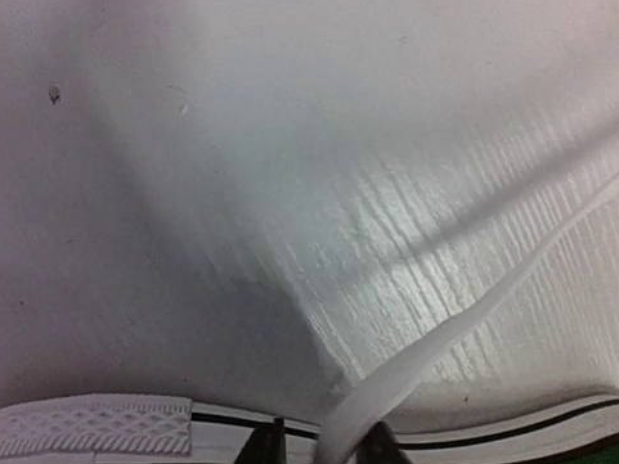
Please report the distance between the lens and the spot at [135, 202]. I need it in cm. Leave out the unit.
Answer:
10.7
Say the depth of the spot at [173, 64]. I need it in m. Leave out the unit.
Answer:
0.101
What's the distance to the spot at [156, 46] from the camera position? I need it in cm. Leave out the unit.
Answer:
10.0
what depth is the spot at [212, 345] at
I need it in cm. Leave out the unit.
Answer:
11.7
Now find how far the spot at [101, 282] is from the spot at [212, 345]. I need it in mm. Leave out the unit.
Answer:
36
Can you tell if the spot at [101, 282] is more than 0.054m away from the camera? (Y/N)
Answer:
Y
